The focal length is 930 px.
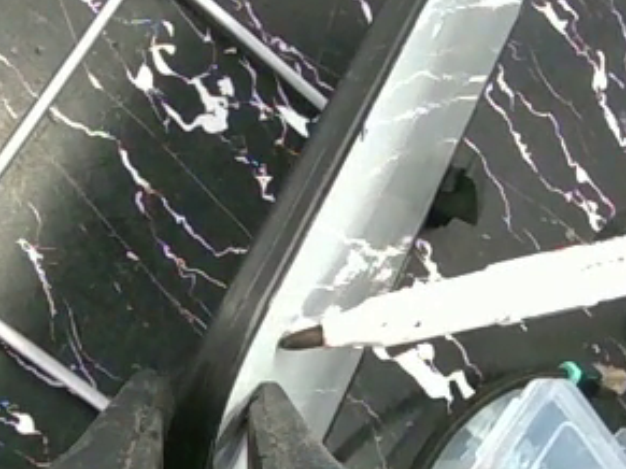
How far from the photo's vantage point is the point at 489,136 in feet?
1.414

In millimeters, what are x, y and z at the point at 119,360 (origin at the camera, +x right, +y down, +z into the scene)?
(-66, 43, 309)

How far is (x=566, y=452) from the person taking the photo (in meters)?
0.359

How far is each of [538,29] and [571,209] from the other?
3.52 inches

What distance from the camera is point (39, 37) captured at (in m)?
0.318

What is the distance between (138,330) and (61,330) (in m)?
0.028

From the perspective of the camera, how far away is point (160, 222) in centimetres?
33.0

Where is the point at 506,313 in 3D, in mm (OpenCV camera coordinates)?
(30, 12, 147)

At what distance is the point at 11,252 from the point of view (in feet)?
0.973

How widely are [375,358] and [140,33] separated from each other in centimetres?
15.3

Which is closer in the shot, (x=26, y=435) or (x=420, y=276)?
(x=26, y=435)

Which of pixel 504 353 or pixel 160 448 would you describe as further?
pixel 504 353

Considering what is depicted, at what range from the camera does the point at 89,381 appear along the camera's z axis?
0.990 feet

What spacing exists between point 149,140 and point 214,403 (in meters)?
0.221

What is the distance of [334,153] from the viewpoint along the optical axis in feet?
0.437

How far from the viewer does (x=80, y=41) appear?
1.072 feet

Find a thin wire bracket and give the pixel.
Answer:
(29, 130)
